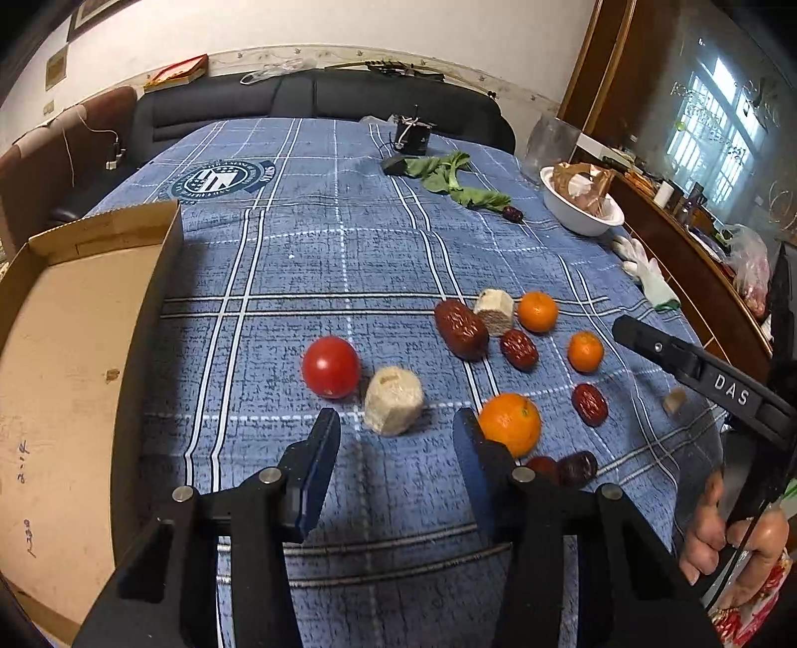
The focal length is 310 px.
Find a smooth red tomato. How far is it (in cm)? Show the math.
Location: (330, 363)
Opposite edges: (330, 336), (330, 398)
Size in pixels = 398 - 336 = 62 px
Actual size ≈ 3.1 cm
Depth = focal length × actual size / size in pixels = 310 × 3.1 / 62 = 15.5 cm
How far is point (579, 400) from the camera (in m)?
0.178
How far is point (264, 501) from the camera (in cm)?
6.5
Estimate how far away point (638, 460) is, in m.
0.161
